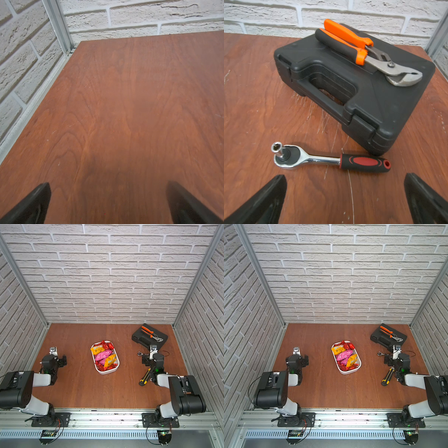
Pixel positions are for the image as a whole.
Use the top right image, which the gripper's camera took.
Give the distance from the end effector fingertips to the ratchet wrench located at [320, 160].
6.9 cm, roughly.
